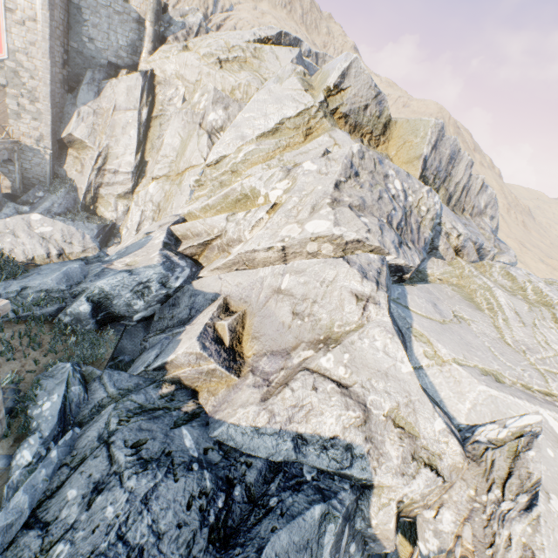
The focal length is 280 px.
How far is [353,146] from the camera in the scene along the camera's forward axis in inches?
413

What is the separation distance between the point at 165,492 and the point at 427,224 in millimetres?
14015

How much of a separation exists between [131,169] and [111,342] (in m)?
20.1

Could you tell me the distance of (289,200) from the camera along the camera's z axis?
31.1ft

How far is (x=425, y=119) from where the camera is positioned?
55.2ft

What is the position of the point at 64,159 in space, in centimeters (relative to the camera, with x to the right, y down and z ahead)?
(-1955, -1087, 2548)

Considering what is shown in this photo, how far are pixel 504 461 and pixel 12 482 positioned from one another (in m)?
7.83

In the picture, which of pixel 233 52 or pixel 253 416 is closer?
pixel 253 416

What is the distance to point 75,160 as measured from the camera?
82.7ft

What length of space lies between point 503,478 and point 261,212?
28.0ft

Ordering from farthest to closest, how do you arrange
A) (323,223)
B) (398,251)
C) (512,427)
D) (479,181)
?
(479,181) → (398,251) → (323,223) → (512,427)

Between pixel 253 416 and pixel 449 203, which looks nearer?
pixel 253 416

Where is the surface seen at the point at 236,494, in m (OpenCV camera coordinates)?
(-0.63, 3.23, 4.18)

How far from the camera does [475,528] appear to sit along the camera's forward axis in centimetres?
377

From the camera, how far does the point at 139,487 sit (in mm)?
3916

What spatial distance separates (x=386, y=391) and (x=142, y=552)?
4.21m

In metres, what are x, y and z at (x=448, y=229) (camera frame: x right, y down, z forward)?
(9.05, -2.63, 14.88)

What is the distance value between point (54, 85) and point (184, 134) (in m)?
13.3

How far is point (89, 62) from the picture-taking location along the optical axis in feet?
80.5

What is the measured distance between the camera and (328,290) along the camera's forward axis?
22.6ft

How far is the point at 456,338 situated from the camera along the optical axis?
8.05 m

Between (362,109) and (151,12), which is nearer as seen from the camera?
(362,109)

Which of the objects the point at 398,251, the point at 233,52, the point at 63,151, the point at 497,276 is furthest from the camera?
the point at 63,151
